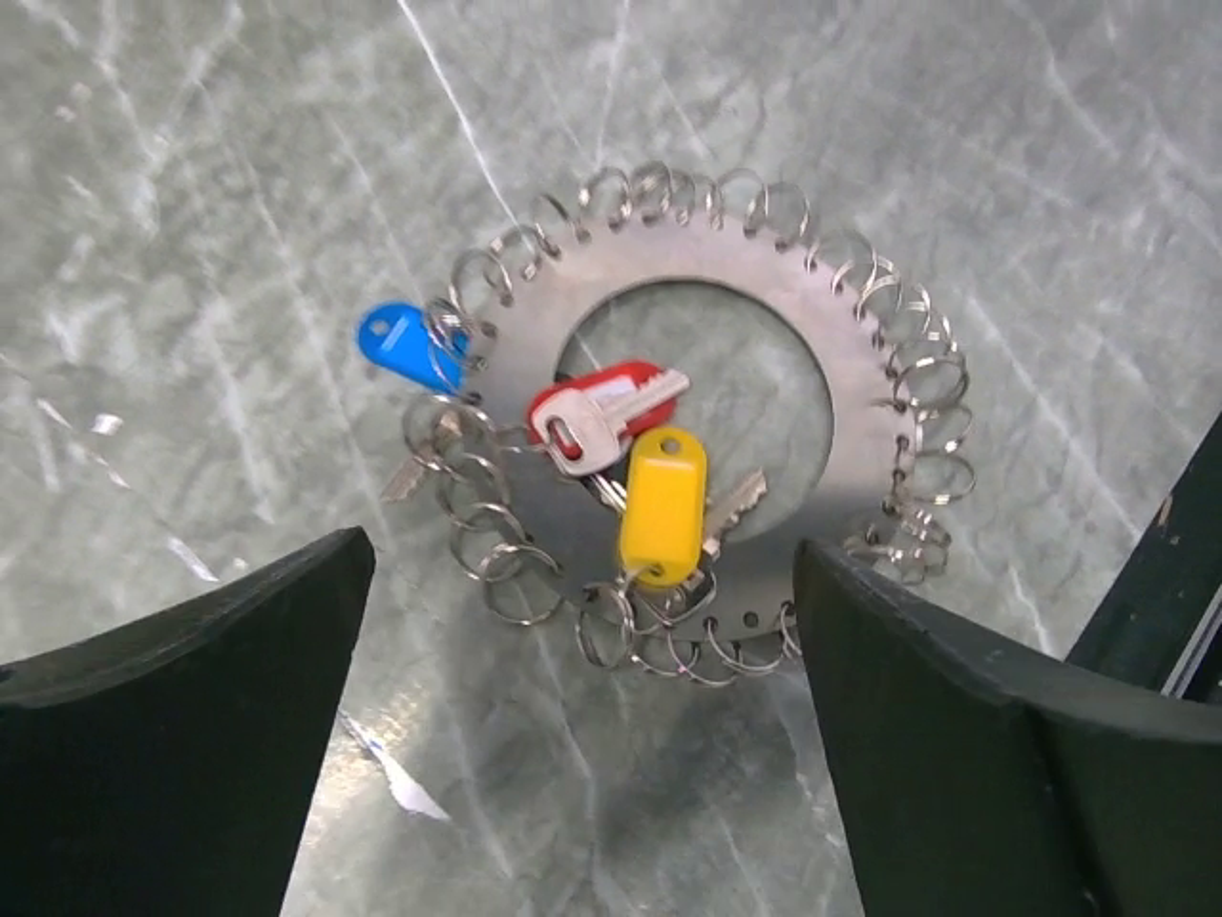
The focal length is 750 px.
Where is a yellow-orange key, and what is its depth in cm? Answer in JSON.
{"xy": [663, 516], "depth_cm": 20.7}
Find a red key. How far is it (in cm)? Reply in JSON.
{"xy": [617, 381], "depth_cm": 22.8}
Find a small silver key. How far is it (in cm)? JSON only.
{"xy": [409, 476], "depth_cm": 21.9}
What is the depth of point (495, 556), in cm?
21.3
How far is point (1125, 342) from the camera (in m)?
0.250
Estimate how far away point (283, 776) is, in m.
0.112
